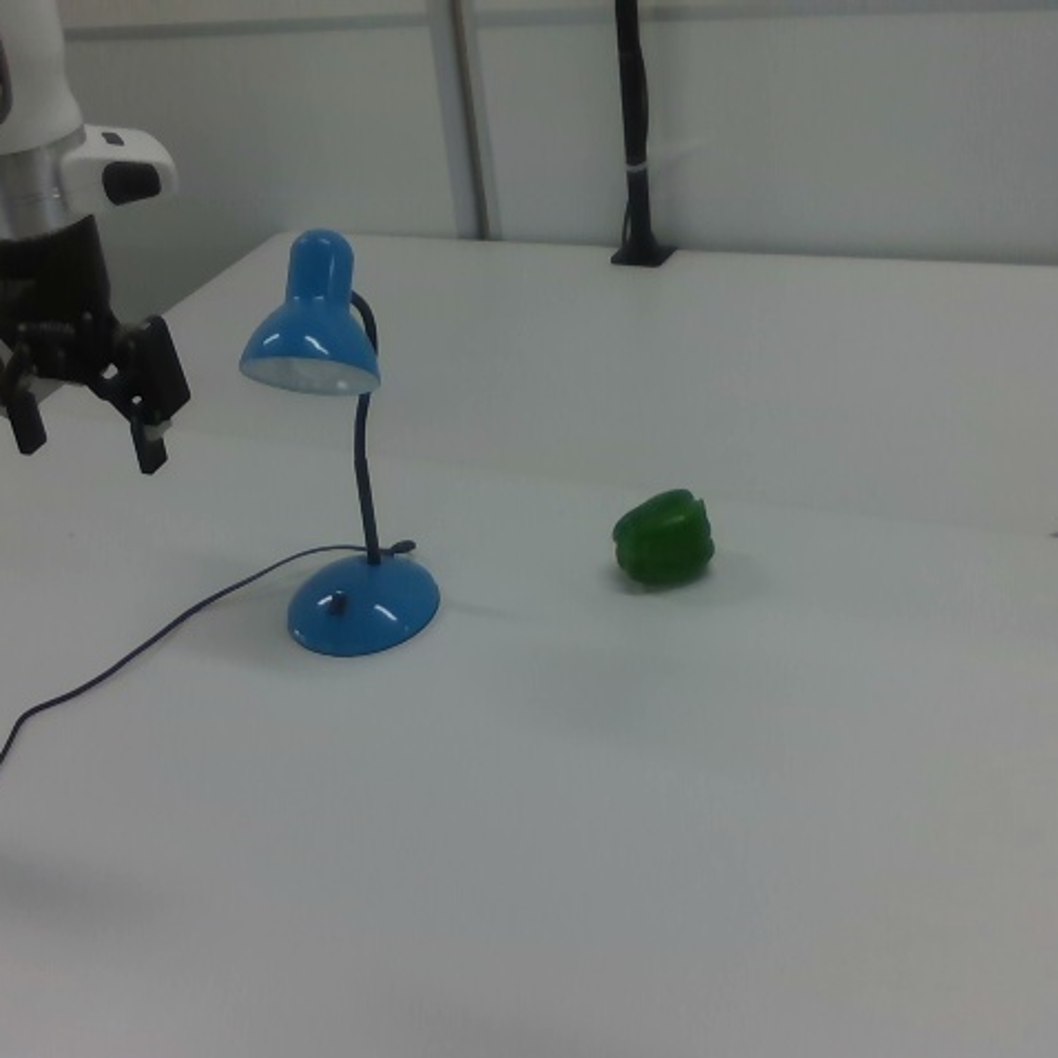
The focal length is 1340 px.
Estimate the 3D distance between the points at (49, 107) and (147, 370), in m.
0.157
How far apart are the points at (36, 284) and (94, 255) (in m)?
0.040
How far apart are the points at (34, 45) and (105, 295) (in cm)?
15.1
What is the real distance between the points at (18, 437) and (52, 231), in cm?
16.8
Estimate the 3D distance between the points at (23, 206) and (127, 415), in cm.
14.4
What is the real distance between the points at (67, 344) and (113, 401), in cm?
4.4
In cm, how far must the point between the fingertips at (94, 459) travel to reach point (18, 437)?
5.1
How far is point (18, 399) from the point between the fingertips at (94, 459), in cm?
6.0
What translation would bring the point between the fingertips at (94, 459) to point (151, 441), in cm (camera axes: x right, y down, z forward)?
4.7, -0.9, -3.7
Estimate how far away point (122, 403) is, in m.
0.826
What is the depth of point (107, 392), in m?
0.818
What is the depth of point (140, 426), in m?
0.831
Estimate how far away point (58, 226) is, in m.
0.767
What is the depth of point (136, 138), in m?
0.791
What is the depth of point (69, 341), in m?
0.813
